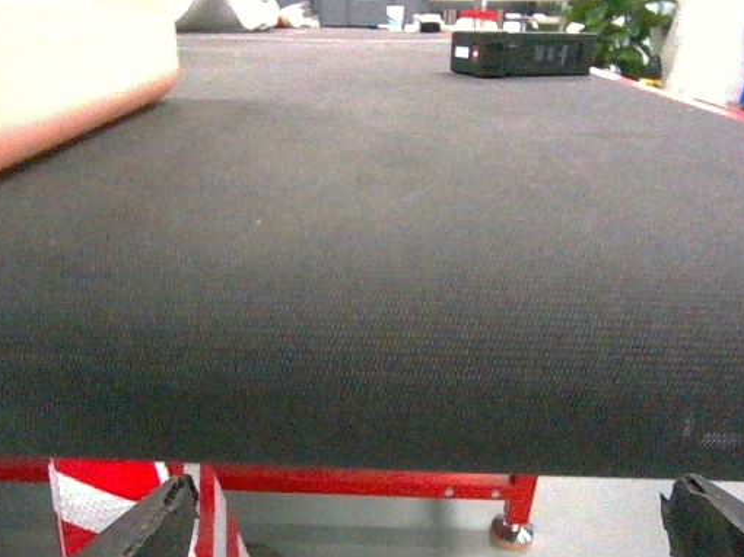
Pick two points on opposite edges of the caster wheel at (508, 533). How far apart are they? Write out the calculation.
Real size ≈ 7.6 cm
Opposite edges: (491, 528), (531, 541)
Size in pixels = √((531 − 491)² + (541 − 528)²) = 42 px
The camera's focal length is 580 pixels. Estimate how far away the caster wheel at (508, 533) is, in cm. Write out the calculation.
Distance from the camera = focal length × real size ÷ size in pixels = 580 × 7.6 ÷ 42 = 105.0 cm
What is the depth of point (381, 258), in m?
0.197
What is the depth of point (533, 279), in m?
0.189
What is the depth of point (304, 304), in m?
0.183
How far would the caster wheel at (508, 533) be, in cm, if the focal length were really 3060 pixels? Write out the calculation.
Distance from the camera = focal length × real size ÷ size in pixels = 3060 × 7.6 ÷ 42 = 553.7 cm
